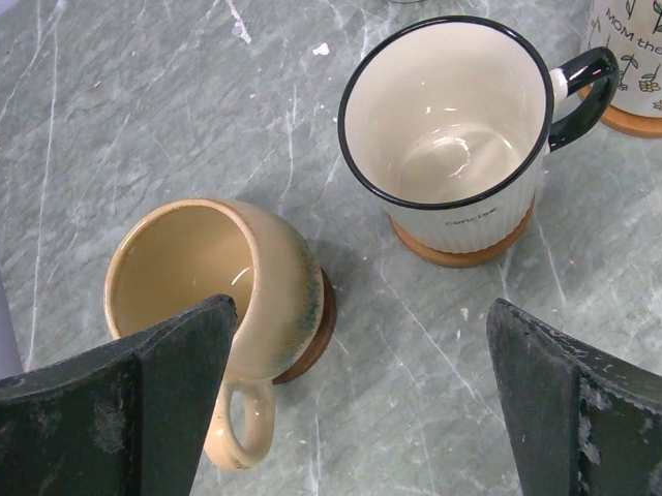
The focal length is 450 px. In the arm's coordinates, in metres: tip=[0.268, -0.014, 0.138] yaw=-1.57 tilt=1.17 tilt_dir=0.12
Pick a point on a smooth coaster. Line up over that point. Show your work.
Smooth coaster: at (463, 260)
Going straight down, the gripper lands at: (424, 335)
Gap right in the picture ≈ 0.026 m
Gap up in the picture ≈ 0.041 m
Picture right, in the arm's axes = (cos(yaw), sin(yaw)) = (cos(-1.57), sin(-1.57)) = (0.001, -1.000)
Picture up, in the arm's axes = (-sin(yaw), cos(yaw)) = (1.000, 0.001)
Move = gap right · picture right + gap up · picture up = 0.026 · (0.001, -1.000) + 0.041 · (1.000, 0.001) = (0.041, -0.026) m
Goal = tip + move = (0.268, -0.014) + (0.041, -0.026) = (0.309, -0.040) m
Distance to move = √(0.041² + (-0.026)²) = 0.049 m
Lined up before moving (within 0.02 m)? 0.049 ≥ 0.02, so no
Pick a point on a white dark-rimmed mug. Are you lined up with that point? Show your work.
White dark-rimmed mug: at (446, 134)
Going straight down, the gripper lands at: (424, 335)
Gap right in the picture ≈ 0.022 m
Gap up in the picture ≈ 0.106 m
Picture right, in the arm's axes = (cos(yaw), sin(yaw)) = (cos(-1.57), sin(-1.57)) = (0.001, -1.000)
Picture up, in the arm's axes = (-sin(yaw), cos(yaw)) = (1.000, 0.001)
Move = gap right · picture right + gap up · picture up = 0.022 · (0.001, -1.000) + 0.106 · (1.000, 0.001) = (0.106, -0.022) m
Goal = tip + move = (0.268, -0.014) + (0.106, -0.022) = (0.374, -0.036) m
Distance to move = √(0.106² + (-0.022)²) = 0.108 m
Lined up (within 0.02 m)? 0.108 ≥ 0.02, so no
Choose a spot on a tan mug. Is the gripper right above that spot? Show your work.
Tan mug: at (218, 273)
Going straight down, the gripper lands at: (424, 335)
Gap right in the picture ≈ -0.121 m
Gap up in the picture ≈ 0.035 m
Picture right, in the arm's axes = (cos(yaw), sin(yaw)) = (cos(-1.57), sin(-1.57)) = (0.001, -1.000)
Picture up, in the arm's axes = (-sin(yaw), cos(yaw)) = (1.000, 0.001)
Move = gap right · picture right + gap up · picture up = -0.121 · (0.001, -1.000) + 0.035 · (1.000, 0.001) = (0.035, 0.121) m
Goal = tip + move = (0.268, -0.014) + (0.035, 0.121) = (0.303, 0.107) m
Distance to move = √(0.035² + 0.121²) = 0.126 m
Lined up (within 0.02 m)? 0.126 ≥ 0.02, so no
